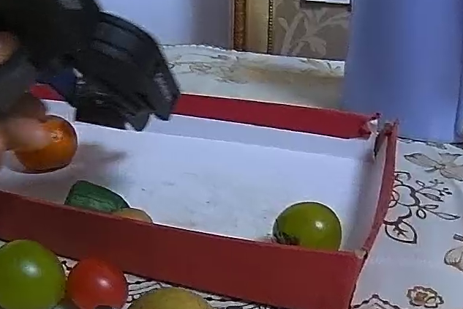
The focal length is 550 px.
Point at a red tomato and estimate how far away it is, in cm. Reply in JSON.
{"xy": [99, 283], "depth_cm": 23.0}
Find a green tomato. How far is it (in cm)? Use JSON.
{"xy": [25, 277], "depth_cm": 22.9}
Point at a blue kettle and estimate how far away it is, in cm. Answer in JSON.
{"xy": [428, 39], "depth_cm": 40.7}
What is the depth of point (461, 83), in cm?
41.0
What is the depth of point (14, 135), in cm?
23.8
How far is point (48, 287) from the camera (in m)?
0.231
